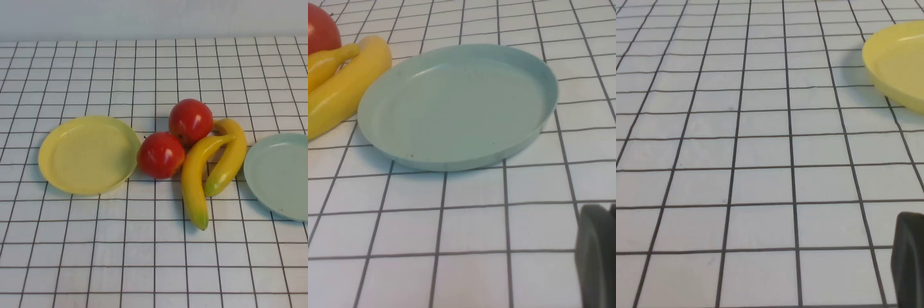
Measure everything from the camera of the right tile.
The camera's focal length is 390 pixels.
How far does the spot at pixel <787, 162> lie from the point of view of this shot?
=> The depth is 323 mm.
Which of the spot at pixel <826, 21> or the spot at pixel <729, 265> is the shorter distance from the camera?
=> That would be the spot at pixel <729, 265>.
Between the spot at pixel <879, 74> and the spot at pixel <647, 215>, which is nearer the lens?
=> The spot at pixel <647, 215>, it seems.
